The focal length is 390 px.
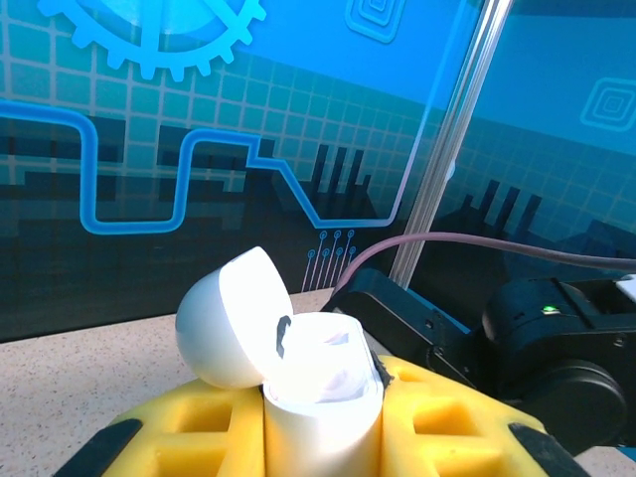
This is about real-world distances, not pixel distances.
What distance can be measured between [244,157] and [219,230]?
0.120 m

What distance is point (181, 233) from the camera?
57.0cm

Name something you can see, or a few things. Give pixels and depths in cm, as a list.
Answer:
- white charging case (318,416): 6.1 cm

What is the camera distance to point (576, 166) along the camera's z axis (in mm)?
654

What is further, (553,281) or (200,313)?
(553,281)

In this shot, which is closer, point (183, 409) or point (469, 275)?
point (183, 409)

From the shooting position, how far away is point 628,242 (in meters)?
0.604

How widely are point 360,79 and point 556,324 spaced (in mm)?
569

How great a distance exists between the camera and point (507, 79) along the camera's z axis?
73.7cm

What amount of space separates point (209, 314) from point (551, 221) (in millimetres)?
763

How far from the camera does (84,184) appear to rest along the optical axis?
46.8 centimetres

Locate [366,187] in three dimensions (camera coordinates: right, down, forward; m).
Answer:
(0.095, -0.100, 0.765)

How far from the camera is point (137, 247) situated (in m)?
0.540

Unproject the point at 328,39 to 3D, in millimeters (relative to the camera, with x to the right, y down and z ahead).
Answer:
(16, -301, 582)

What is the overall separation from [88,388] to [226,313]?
487mm

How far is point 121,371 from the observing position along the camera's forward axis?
1.585 ft

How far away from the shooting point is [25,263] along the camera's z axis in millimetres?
463

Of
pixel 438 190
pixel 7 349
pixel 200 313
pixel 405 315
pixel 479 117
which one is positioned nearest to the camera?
pixel 200 313
